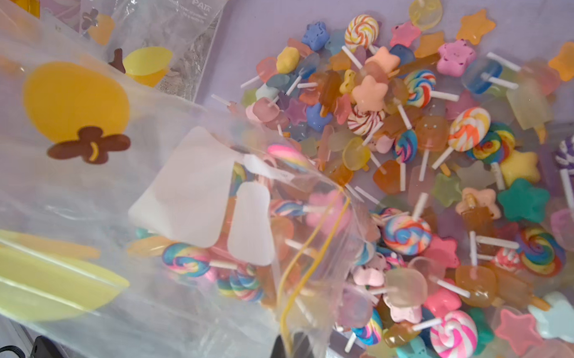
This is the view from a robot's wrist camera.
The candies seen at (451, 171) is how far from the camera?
The candies seen at (451, 171) sits about 0.185 m away.

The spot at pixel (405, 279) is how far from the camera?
The spot at pixel (405, 279) sits about 0.159 m away.

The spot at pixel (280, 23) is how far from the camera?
The spot at pixel (280, 23) sits about 0.279 m away.

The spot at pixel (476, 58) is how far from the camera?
The spot at pixel (476, 58) sits about 0.191 m away.

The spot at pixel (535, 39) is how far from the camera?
The spot at pixel (535, 39) sits about 0.180 m away.

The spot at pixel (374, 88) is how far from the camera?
The spot at pixel (374, 88) sits about 0.191 m away.

